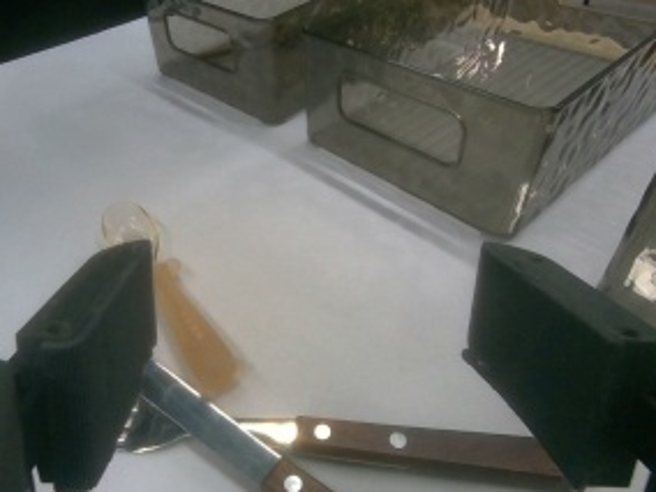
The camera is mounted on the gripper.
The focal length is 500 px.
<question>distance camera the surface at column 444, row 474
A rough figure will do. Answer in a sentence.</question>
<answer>The distance between the lens and the surface at column 444, row 474 is 0.19 m.</answer>
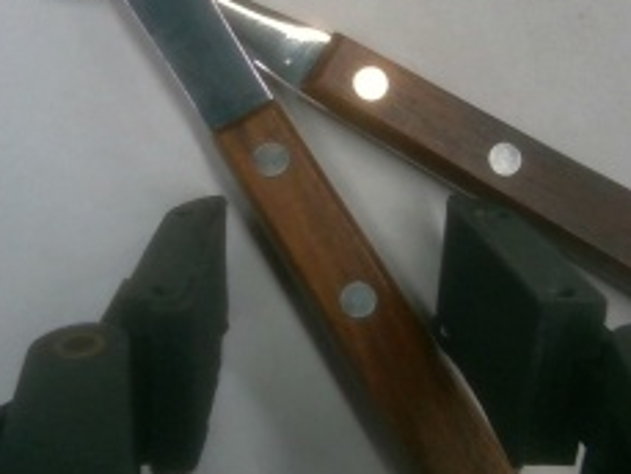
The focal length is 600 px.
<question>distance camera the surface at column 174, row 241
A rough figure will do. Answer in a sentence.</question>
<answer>The distance between the lens and the surface at column 174, row 241 is 0.08 m.</answer>
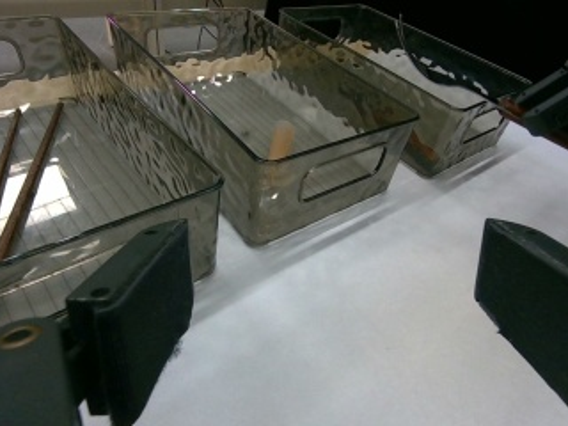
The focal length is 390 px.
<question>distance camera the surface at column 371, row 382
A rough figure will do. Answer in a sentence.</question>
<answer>The distance between the lens and the surface at column 371, row 382 is 0.22 m.</answer>
